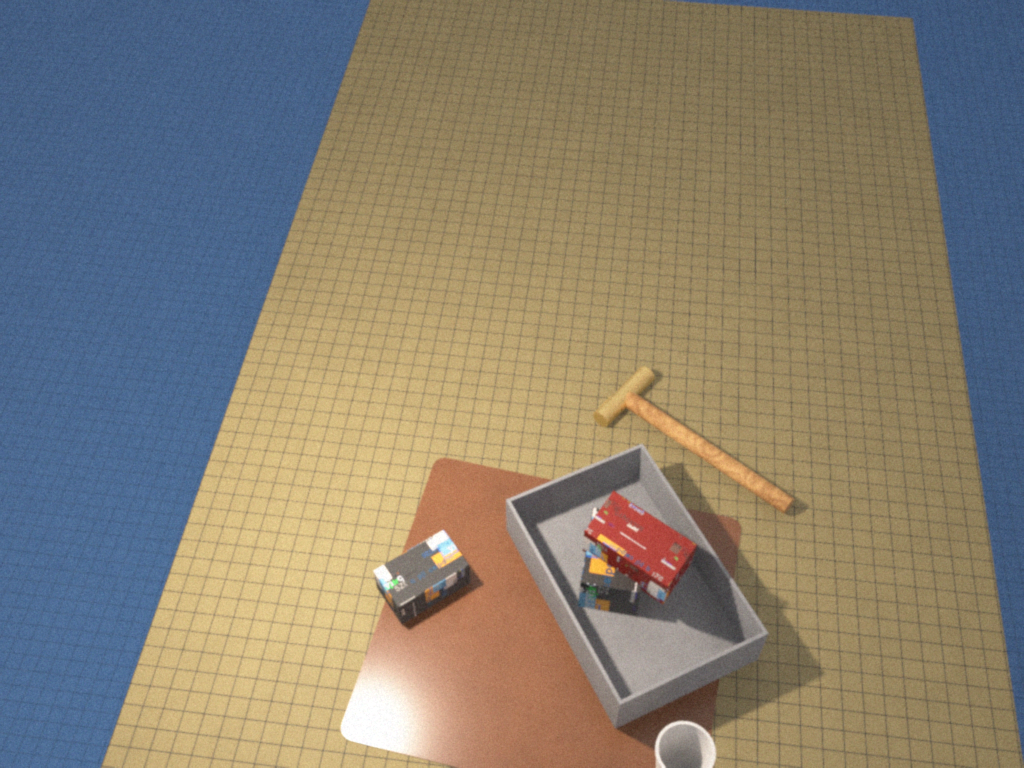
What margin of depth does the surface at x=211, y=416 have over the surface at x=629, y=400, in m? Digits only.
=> 0.85
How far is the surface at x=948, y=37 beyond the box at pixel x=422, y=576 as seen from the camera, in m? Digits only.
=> 1.87
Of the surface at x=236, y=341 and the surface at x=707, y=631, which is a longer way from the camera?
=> surface at x=236, y=341
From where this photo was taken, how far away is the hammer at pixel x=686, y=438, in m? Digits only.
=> 1.55
